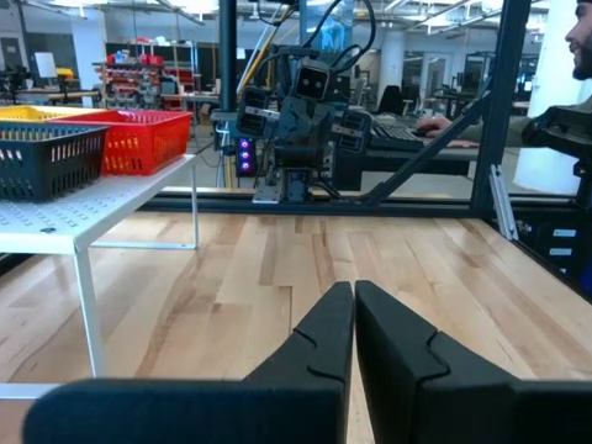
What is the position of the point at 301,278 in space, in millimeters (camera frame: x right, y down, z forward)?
(8, 71, 509)

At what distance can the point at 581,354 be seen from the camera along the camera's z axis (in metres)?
0.363

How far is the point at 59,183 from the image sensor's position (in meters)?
0.350

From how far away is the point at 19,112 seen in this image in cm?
52.3

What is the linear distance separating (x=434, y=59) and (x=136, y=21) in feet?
8.158

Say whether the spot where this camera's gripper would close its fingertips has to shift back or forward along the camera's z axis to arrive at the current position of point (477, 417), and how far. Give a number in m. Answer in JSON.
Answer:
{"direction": "back", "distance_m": 0.066}

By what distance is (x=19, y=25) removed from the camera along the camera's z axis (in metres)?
3.274

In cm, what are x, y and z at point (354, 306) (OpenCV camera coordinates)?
(1.3, 1.9, 9.1)

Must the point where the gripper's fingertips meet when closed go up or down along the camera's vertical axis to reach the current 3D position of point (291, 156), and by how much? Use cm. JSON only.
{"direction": "up", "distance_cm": 13.9}

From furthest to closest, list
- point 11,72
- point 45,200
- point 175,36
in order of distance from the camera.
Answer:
point 175,36
point 11,72
point 45,200

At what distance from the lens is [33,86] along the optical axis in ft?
10.446

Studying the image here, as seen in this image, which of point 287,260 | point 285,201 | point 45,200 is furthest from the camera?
point 285,201

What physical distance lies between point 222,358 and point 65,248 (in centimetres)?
16.3

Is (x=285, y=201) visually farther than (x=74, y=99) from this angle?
No

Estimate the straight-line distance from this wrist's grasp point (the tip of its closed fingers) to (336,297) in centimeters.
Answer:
1.7

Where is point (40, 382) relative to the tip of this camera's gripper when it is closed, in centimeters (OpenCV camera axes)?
(-22.3, 11.1, 22.3)

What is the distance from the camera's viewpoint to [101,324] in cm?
40.9

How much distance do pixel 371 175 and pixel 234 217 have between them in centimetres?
53.0

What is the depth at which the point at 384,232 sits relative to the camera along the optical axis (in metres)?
0.669

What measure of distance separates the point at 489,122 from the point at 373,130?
45.8 cm

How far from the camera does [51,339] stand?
1.262 feet

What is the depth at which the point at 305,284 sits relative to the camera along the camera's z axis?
49.4cm

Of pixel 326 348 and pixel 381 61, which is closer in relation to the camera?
pixel 326 348

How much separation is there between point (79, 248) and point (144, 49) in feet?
11.997

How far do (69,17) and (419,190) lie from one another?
11.801 feet

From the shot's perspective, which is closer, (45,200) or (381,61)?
(45,200)

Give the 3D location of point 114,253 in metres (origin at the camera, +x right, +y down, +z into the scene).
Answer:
(-0.254, 0.044, 0.573)
